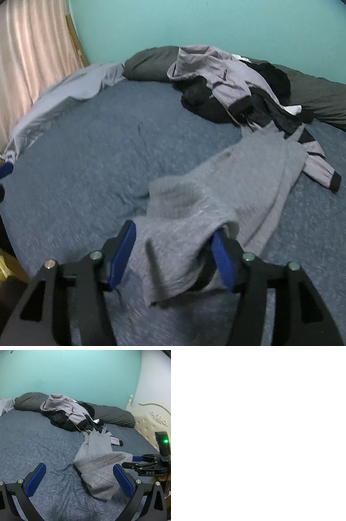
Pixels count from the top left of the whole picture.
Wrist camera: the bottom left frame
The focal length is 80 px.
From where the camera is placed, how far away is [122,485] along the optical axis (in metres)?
0.077

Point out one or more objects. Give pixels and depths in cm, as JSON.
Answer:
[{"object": "blue bedspread", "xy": [26, 442], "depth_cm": 40.8}]

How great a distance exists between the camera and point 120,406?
1213 millimetres

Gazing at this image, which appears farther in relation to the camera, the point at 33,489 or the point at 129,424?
the point at 129,424

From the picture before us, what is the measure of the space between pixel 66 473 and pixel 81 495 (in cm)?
12.0

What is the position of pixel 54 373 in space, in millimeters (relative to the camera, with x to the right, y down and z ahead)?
(-368, -802, 745)

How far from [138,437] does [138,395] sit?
2.286 ft

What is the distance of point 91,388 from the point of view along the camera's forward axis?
0.984m

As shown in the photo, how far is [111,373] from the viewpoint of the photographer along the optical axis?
86.5cm

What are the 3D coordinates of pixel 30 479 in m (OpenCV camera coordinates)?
(-0.058, 0.047, 0.061)

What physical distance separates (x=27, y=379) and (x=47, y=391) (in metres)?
0.367

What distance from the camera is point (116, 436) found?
779 mm

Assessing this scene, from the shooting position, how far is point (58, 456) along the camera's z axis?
1.271 feet

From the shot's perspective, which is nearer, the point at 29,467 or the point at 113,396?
the point at 29,467

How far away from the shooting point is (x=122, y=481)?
79 millimetres

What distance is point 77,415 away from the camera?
0.635 metres

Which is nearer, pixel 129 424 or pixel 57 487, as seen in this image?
pixel 57 487

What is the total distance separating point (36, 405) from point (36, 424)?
11.74 inches
